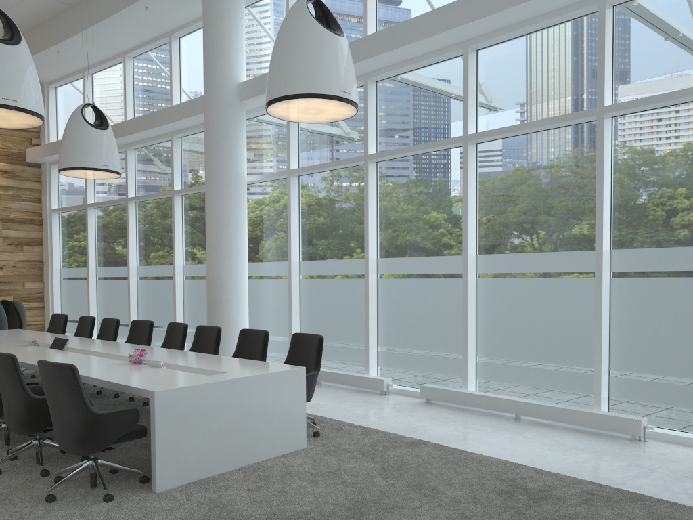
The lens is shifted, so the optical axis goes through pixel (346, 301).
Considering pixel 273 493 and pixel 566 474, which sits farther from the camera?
pixel 566 474

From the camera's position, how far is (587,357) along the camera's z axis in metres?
6.25

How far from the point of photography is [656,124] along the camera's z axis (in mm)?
5689

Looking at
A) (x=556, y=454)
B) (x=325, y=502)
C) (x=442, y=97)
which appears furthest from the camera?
(x=442, y=97)

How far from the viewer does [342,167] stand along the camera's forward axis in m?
8.65

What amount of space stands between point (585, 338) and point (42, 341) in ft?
21.5

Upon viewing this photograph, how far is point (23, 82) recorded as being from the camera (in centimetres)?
559

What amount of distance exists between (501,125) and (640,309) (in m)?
2.58

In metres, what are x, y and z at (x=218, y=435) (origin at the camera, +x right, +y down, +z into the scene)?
(-0.99, 1.04, 4.65)

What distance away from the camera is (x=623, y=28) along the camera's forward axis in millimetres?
5886

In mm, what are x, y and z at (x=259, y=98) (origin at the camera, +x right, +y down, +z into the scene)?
(-1334, -3115, 9208)

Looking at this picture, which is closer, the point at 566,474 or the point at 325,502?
the point at 325,502

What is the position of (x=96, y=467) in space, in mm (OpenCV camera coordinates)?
(-1776, 1178, 4263)

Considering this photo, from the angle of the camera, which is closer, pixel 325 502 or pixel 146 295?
pixel 325 502

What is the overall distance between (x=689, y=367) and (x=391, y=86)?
16.4ft

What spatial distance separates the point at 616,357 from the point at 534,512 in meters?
2.74

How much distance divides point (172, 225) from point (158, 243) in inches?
23.4

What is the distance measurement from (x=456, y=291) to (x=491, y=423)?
5.89ft

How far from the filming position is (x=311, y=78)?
204 inches

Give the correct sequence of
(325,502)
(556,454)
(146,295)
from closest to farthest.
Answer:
(325,502), (556,454), (146,295)

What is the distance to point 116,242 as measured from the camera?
42.4ft

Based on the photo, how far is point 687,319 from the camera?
5.55 meters

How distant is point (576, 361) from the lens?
633 cm
